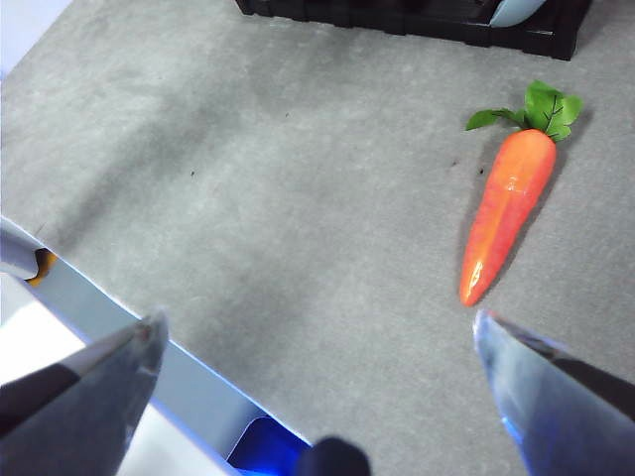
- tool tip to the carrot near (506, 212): 0.239 m
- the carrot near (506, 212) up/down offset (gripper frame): 0.030 m down
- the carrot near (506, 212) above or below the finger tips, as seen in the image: above
